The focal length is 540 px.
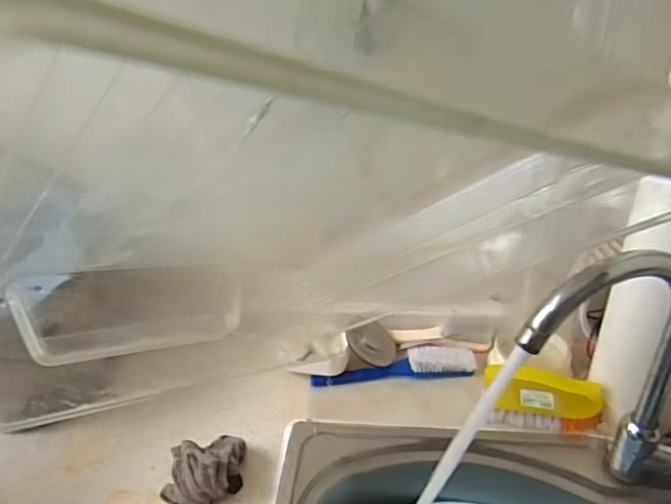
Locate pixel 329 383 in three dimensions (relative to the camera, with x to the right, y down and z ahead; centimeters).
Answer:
(-0.8, 18.6, 76.5)

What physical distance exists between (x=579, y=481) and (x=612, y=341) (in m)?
0.169

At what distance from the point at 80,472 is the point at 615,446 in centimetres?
63.5

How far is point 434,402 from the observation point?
725 mm

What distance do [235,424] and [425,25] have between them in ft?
1.776

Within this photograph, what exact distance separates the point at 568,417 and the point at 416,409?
7.32 inches

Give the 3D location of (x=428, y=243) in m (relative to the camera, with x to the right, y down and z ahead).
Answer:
(0.075, -0.006, 0.437)

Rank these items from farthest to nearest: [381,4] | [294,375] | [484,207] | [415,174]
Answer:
[294,375]
[415,174]
[381,4]
[484,207]

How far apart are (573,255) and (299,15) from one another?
1.395 ft

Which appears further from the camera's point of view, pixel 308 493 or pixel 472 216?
pixel 308 493

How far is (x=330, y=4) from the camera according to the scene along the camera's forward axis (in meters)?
0.620

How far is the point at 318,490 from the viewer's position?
2.035ft

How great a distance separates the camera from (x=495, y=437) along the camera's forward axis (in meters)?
0.683

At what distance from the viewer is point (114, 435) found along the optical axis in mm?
707

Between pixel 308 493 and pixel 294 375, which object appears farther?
pixel 294 375

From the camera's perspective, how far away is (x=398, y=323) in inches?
32.88

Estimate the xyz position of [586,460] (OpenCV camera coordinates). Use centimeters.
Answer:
(29.9, 24.8, 64.7)

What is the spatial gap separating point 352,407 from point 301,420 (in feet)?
0.231

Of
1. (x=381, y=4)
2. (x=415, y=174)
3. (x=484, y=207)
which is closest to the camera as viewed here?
(x=484, y=207)

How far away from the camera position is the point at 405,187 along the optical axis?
2.284ft

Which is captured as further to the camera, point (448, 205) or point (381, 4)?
point (381, 4)

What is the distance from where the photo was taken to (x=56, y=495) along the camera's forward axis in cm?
63.9

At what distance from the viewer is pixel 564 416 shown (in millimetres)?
668
